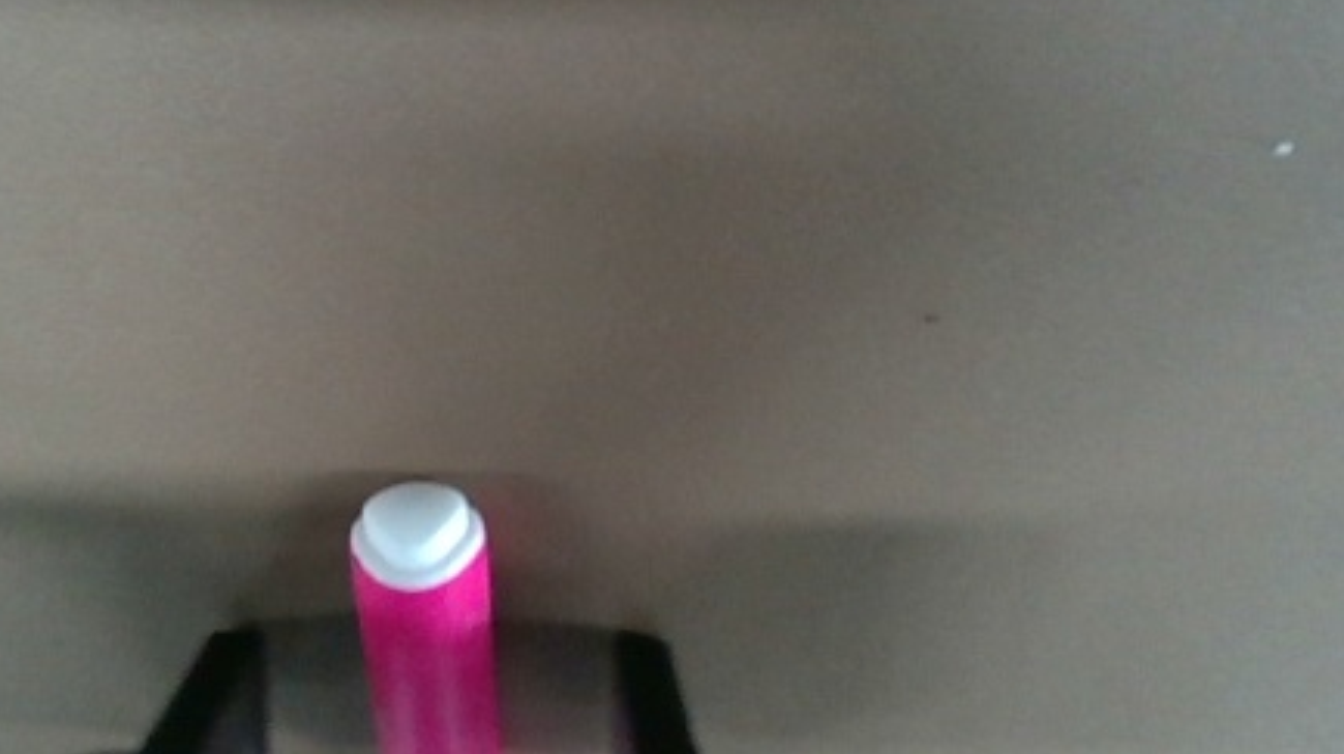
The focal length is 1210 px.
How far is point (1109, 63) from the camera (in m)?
0.120
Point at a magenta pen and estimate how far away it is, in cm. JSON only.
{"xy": [420, 532], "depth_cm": 13.9}
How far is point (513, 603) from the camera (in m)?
0.151
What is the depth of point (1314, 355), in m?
0.134
